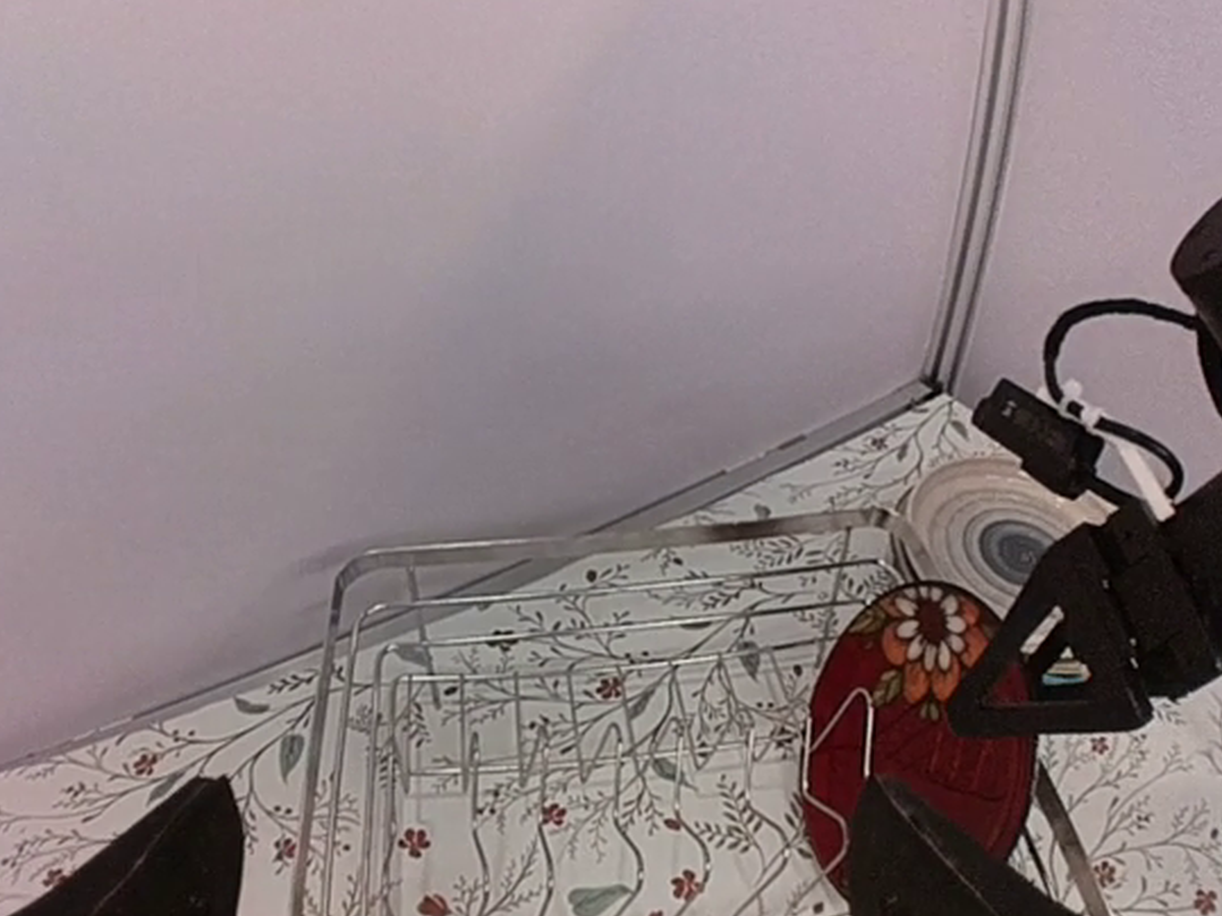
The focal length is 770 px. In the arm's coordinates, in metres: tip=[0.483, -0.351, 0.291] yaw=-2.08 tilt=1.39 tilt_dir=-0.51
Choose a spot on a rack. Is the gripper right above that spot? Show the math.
Rack: at (556, 776)
Spot straight below the gripper: below the picture
Gap right in the picture ≈ 0.003 m
Gap up in the picture ≈ 0.168 m
Picture right, in the arm's axes = (cos(yaw), sin(yaw)) = (cos(-2.08), sin(-2.08)) = (-0.487, -0.873)
Picture up, in the arm's axes = (-sin(yaw), cos(yaw)) = (0.873, -0.487)
Move = gap right · picture right + gap up · picture up = 0.003 · (-0.487, -0.873) + 0.168 · (0.873, -0.487) = (0.145, -0.084) m
Goal = tip + move = (0.483, -0.351) + (0.145, -0.084) = (0.628, -0.435) m
Length of the move = √(0.145² + (-0.084)²) = 0.168 m
Lined up (within 0.02 m)? 0.168 ≥ 0.02, so no
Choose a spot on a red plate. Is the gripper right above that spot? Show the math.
Red plate: at (914, 640)
Spot straight below the gripper: below the picture
Gap right in the picture ≈ 0.170 m
Gap up in the picture ≈ 0.161 m
Picture right, in the arm's axes = (cos(yaw), sin(yaw)) = (cos(-2.08), sin(-2.08)) = (-0.487, -0.873)
Picture up, in the arm's axes = (-sin(yaw), cos(yaw)) = (0.873, -0.487)
Move = gap right · picture right + gap up · picture up = 0.170 · (-0.487, -0.873) + 0.161 · (0.873, -0.487) = (0.058, -0.227) m
Goal = tip + move = (0.483, -0.351) + (0.058, -0.227) = (0.541, -0.578) m
Length of the move = √(0.058² + (-0.227)²) = 0.234 m
Lined up (within 0.02 m)? 0.234 ≥ 0.02, so no
